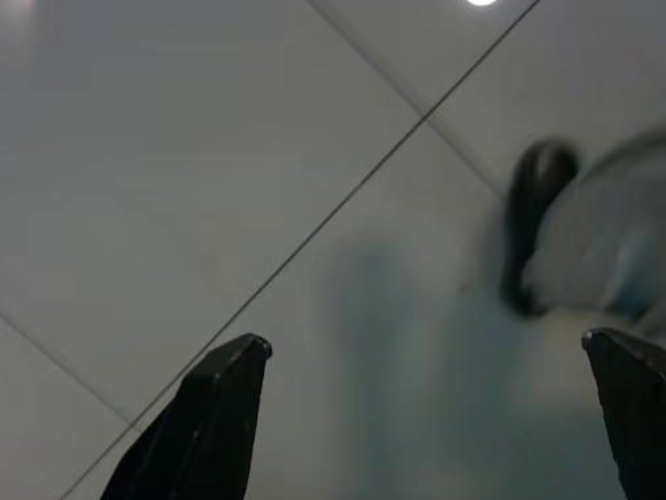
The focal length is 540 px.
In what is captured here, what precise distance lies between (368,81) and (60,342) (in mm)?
498

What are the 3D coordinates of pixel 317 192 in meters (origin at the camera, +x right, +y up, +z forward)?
(-0.016, 0.063, 0.607)

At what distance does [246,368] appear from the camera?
97 millimetres

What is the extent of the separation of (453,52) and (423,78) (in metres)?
0.039

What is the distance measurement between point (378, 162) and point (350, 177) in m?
0.034

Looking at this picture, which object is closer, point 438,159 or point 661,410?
point 661,410

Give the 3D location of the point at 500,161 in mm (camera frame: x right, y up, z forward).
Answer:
(176, 93, 559)

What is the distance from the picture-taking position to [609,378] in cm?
9.9

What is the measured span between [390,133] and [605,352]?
0.502 meters

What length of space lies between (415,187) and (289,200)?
14.1 centimetres

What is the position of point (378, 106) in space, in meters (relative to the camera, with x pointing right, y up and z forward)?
(0.049, 0.151, 0.577)

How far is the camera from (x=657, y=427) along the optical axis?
79mm

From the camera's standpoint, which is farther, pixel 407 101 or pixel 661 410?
pixel 407 101

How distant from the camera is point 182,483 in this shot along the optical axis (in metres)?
0.070

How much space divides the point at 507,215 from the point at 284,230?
247mm

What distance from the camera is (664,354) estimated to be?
0.086m

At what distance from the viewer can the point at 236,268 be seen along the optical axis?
643 millimetres

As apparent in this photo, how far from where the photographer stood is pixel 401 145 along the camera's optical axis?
0.580m

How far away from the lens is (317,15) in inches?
22.00

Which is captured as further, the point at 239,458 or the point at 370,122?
the point at 370,122

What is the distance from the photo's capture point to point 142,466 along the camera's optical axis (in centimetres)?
7.3
